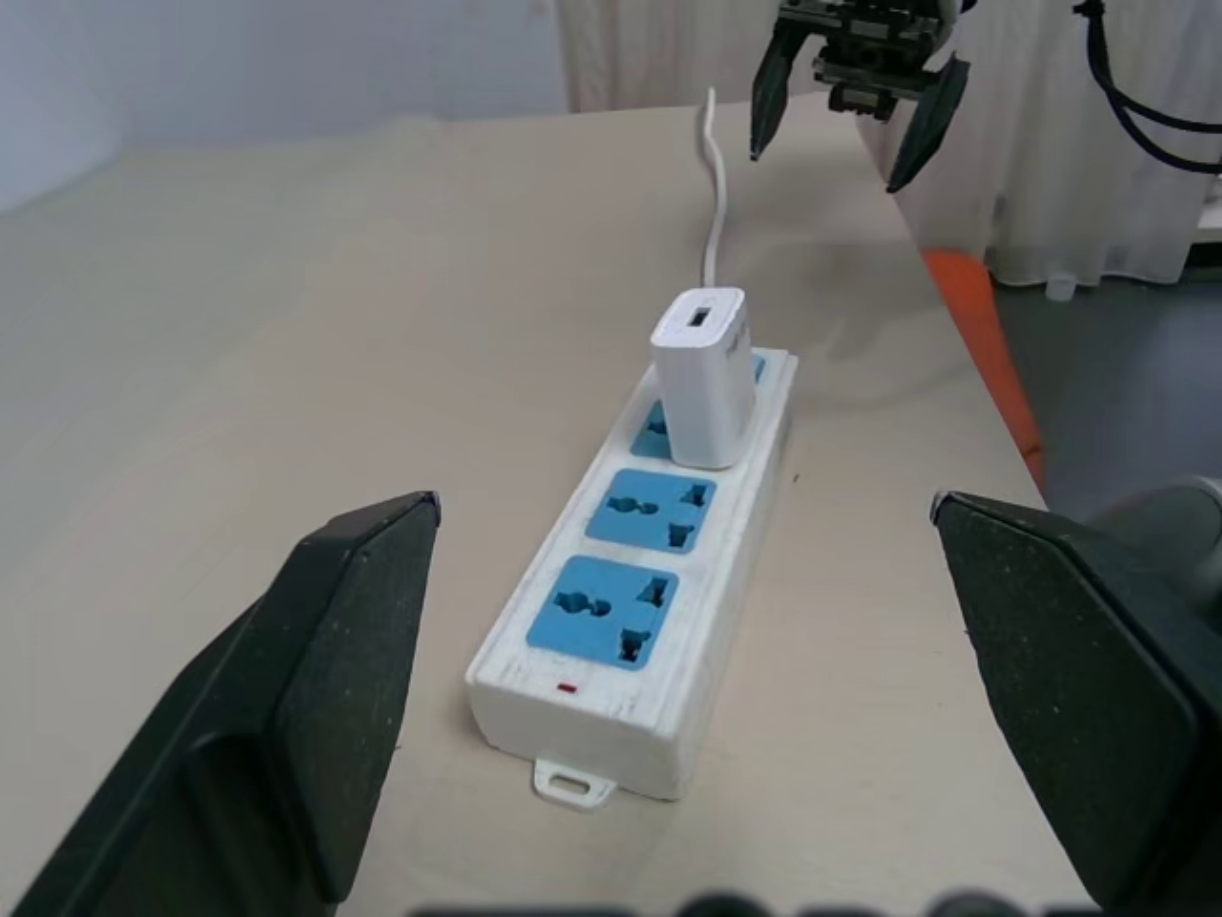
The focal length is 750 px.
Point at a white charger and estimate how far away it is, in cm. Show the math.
Position in the image: (701, 335)
Opposite edges: (693, 289), (719, 469)
Size in pixels = sqrt((719 - 693)^2 + (469 - 289)^2) = 182 px
Real size: about 6.0 cm
Distance from the camera = focal length * real size / size in pixels = 750 * 6.0 / 182 = 24.7 cm
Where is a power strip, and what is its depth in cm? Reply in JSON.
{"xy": [596, 669], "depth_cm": 19.6}
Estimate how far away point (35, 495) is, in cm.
33.3
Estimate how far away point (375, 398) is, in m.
0.366
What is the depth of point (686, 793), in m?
0.202
